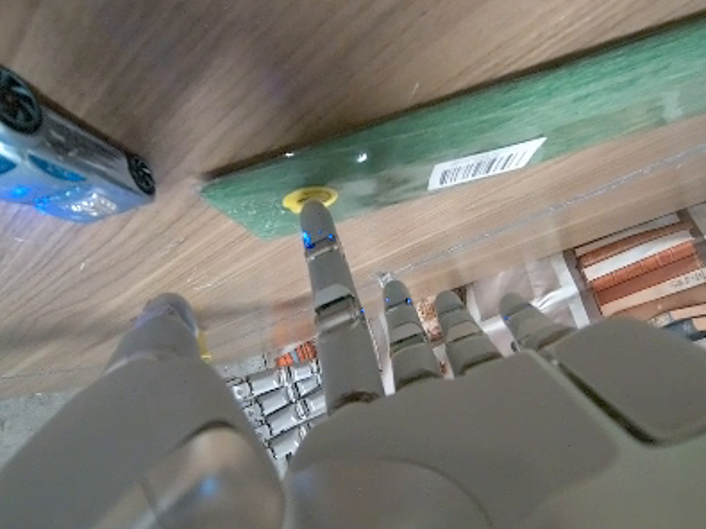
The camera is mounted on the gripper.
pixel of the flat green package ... <572, 99>
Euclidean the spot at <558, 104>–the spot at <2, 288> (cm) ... 32
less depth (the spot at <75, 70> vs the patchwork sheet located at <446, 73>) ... Not in this picture.
